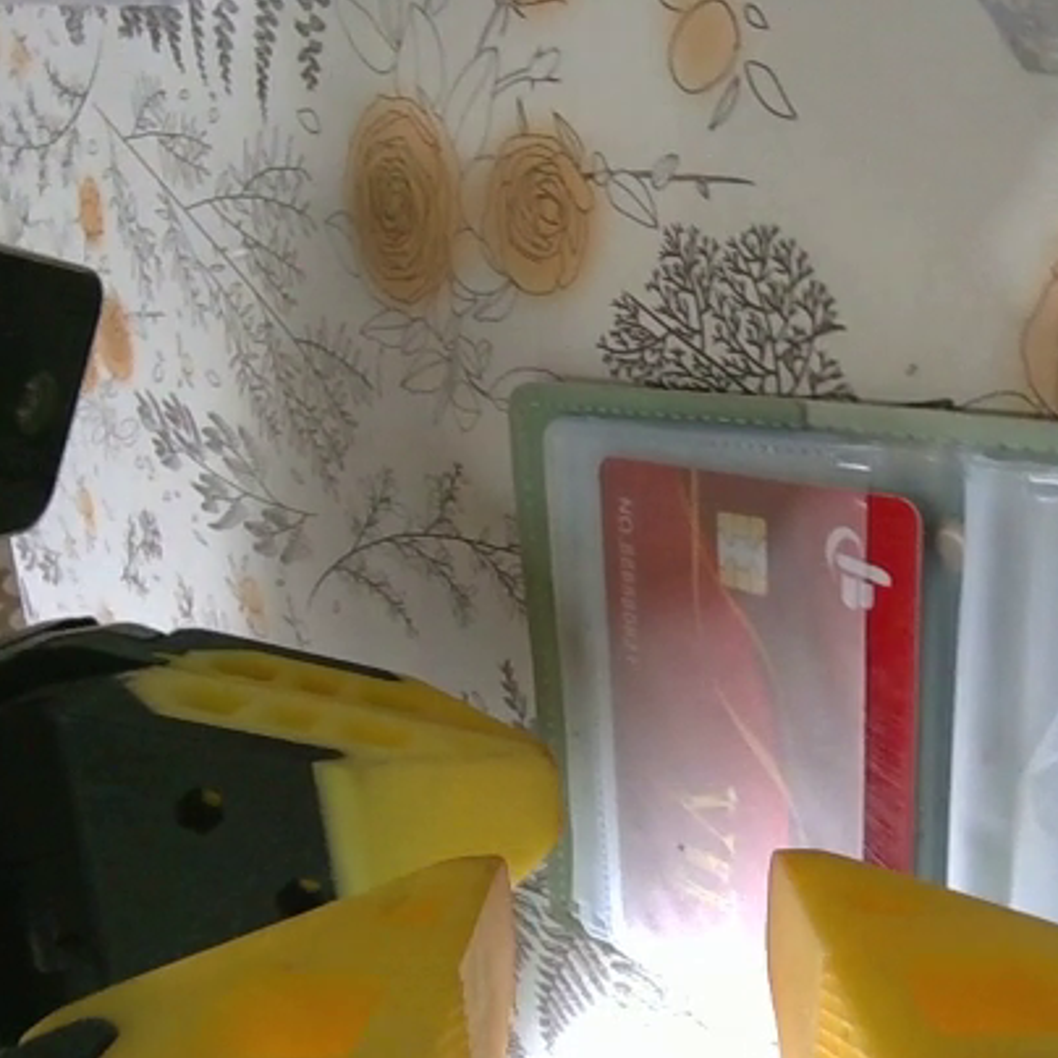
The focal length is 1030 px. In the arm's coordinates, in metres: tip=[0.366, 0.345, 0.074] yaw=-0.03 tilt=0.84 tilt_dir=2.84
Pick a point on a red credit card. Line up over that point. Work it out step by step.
Red credit card: pixel (763, 598)
Where the gripper would land: (929, 732)
Gap right in the image ≈ -0.025 m
Gap up in the image ≈ 0.012 m
Image right, in the arm's axes = (cos(yaw), sin(yaw)) = (cos(-0.03), sin(-0.03)) = (1.000, -0.030)
Image up, in the arm's axes = (-sin(yaw), cos(yaw)) = (0.030, 1.000)
Move = gap right * image right + gap up * image up = -0.025 * (1.000, -0.030) + 0.012 * (0.030, 1.000) = (-0.025, 0.013) m
New position = tip + move = (0.366, 0.345) + (-0.025, 0.013) = (0.341, 0.358) m
Distance to move = sqrt((-0.025)^2 + 0.013^2) = 0.028 m
Lined up already (within 0.02 m)? 0.028 >= 0.02, so no
